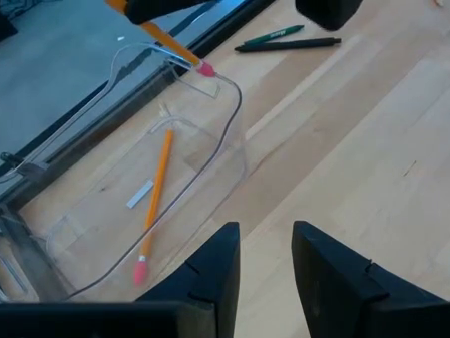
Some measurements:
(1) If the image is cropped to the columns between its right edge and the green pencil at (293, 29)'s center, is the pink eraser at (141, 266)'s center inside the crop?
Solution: no
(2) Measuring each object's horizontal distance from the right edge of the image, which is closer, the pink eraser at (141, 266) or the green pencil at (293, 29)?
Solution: the green pencil
